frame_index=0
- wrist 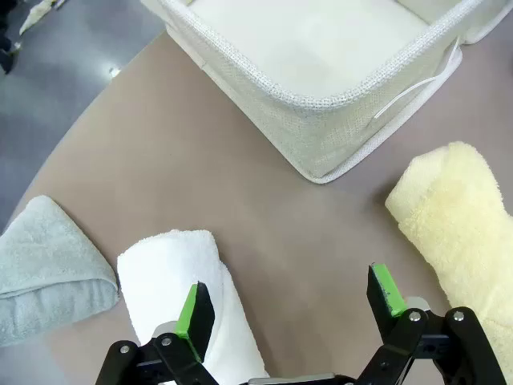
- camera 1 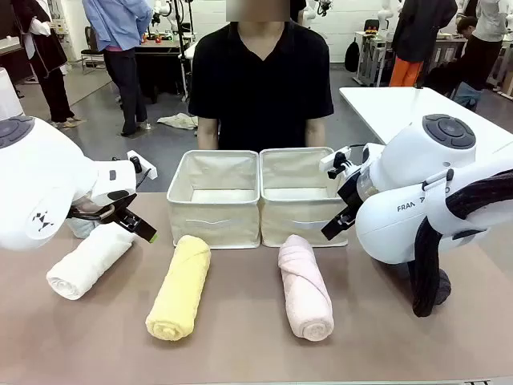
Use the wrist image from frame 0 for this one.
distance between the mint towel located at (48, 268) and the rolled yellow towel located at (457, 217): 31.6 centimetres.
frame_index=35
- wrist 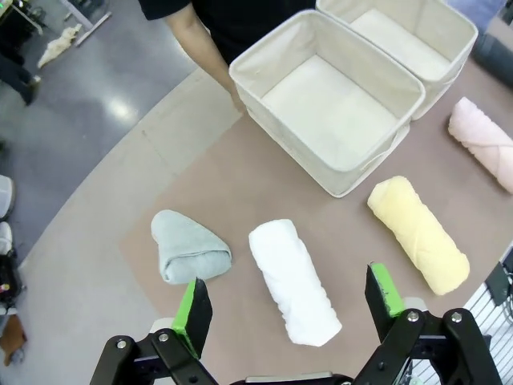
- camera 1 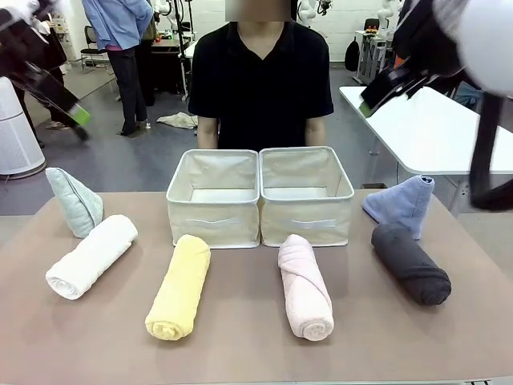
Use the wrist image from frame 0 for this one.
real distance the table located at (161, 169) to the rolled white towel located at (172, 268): 12.4 centimetres.
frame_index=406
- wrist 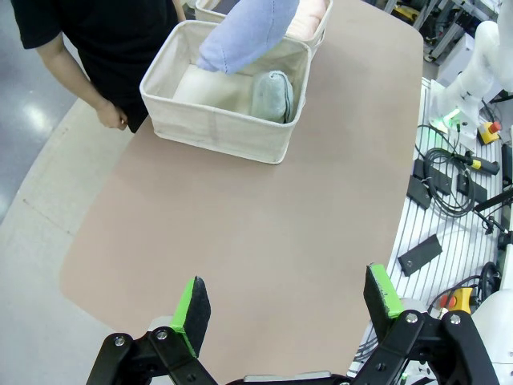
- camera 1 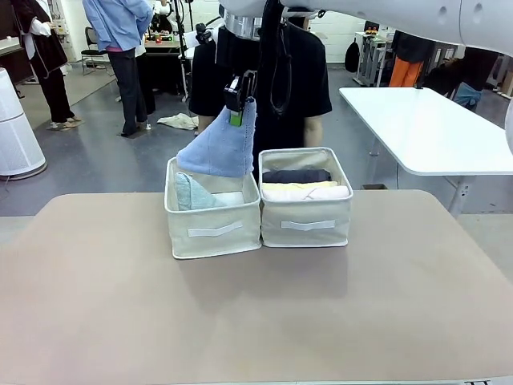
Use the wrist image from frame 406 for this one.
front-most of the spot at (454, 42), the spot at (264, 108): The spot at (264, 108).
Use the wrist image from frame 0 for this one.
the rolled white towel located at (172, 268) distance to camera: 19.2 centimetres.
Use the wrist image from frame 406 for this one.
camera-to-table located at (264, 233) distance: 54.2 centimetres.
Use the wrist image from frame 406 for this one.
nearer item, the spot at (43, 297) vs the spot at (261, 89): The spot at (261, 89).
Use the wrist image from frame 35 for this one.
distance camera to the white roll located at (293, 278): 44.2 centimetres.
